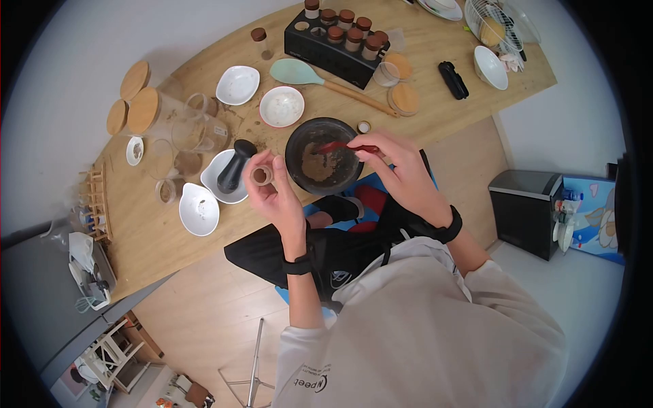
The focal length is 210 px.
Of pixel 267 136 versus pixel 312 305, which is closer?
pixel 312 305

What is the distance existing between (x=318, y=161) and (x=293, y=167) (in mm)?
67

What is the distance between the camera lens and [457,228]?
259 mm

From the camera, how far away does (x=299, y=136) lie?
1.145ft

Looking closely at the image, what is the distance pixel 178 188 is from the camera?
1.387ft

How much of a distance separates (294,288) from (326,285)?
0.19 m

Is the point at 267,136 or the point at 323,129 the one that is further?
the point at 267,136

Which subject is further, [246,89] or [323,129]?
[246,89]

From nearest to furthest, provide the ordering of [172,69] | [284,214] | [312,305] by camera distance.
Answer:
[284,214] < [312,305] < [172,69]

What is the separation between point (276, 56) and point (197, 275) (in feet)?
4.84

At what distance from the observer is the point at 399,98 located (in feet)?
1.28

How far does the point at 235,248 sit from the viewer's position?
62.4cm

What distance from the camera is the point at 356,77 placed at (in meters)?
0.38

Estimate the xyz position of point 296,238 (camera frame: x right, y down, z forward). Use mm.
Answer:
(-23, 51, 322)

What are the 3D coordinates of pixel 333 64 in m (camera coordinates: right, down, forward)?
(0.047, -0.303, 0.370)

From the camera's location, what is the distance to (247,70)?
380mm

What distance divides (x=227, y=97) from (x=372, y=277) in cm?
51.1

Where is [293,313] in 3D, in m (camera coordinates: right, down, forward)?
(-0.033, 0.204, 0.360)

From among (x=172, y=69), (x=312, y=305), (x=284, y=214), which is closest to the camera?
(x=284, y=214)

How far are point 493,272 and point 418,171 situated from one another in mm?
212

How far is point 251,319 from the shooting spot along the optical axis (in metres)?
1.33

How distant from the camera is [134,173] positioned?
44.0 cm

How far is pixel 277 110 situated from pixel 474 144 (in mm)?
1277
